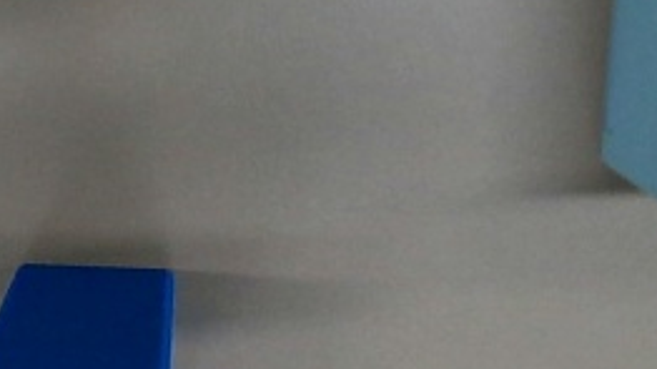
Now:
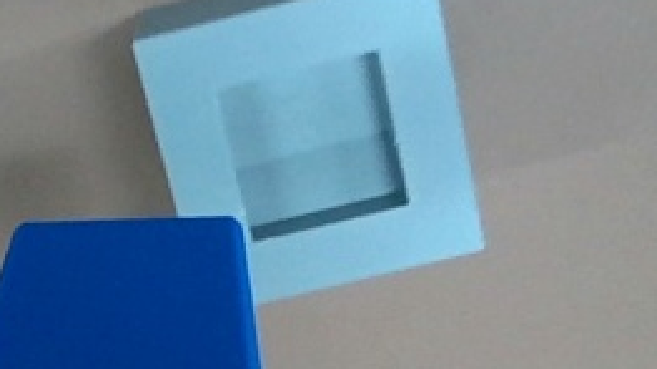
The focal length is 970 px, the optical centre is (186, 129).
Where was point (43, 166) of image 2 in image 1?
[424, 21]
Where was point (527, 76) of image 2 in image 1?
out of view
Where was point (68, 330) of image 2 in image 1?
moved
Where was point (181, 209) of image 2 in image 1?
out of view
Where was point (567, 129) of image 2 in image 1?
out of view
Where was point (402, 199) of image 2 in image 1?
out of view
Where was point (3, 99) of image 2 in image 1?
out of view
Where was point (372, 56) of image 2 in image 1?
out of view
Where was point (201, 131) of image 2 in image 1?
out of view
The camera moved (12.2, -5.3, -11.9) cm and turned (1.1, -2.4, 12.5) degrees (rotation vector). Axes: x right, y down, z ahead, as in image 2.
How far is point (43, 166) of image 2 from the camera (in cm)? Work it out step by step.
Match in image 1: (424, 21)
Lens distortion: small
Without the rotation = (424, 21) rotated by (-1.1, 2.4, -12.5) degrees = (439, -15)
Disparity in x = 439 − 43 = 396 px
Pixels from centre = 439 − 186 = 253 px
Depth = (focal length × move right − pixels from centre × move ahead) ÷ disparity = (970 × 12.2 − 253 × (-11.9)) ÷ 396 = (11834 − (-3010.7)) ÷ 396 = 14844.7 ÷ 396 = 37.5 cm
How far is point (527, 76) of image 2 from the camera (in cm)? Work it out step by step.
Match in image 1: out of view, so can't triangulate
Depth ≈ 37.0 cm
